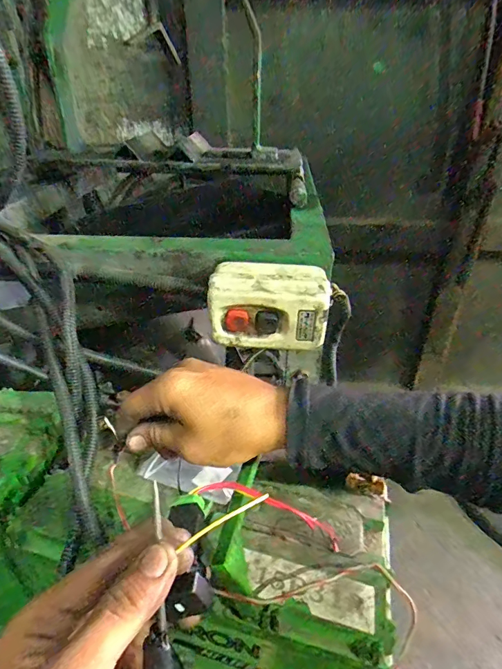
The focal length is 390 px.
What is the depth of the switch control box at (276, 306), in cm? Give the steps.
Edge pixels: (206, 302), (331, 302)
Physical size ≈ 10.9 cm
Size in pixels = 331 − 206 = 125 px
Depth = focal length × physical size ÷ size in pixels = 390 × 10.9 ÷ 125 = 34.0 cm
